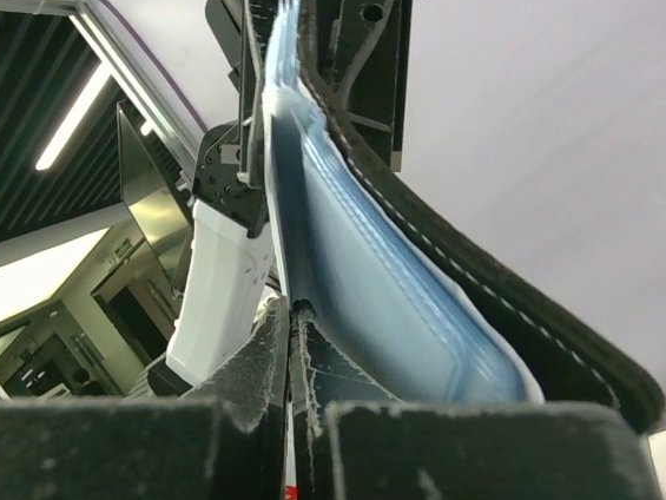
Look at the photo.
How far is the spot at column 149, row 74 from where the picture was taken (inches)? roughly 29.1 in
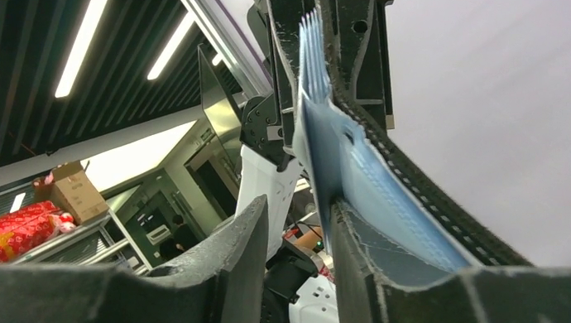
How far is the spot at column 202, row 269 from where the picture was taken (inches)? roughly 2.9 in
